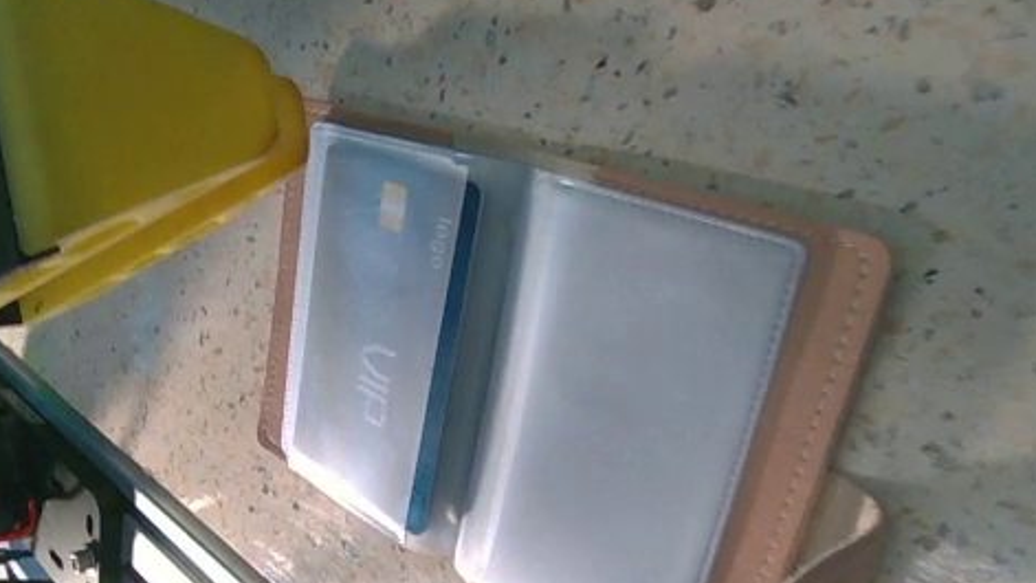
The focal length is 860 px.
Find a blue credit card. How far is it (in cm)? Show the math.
Location: (383, 335)
Edges: (346, 505), (400, 143)
Span in pixels = √((400 - 346)² + (505 - 143)²) = 366 px
True span ≈ 9.3 cm
Distance = focal length × true span / span in pixels = 860 × 9.3 / 366 = 21.9 cm
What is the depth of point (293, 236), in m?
0.252
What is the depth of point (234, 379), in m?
0.287
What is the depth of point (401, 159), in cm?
19.5
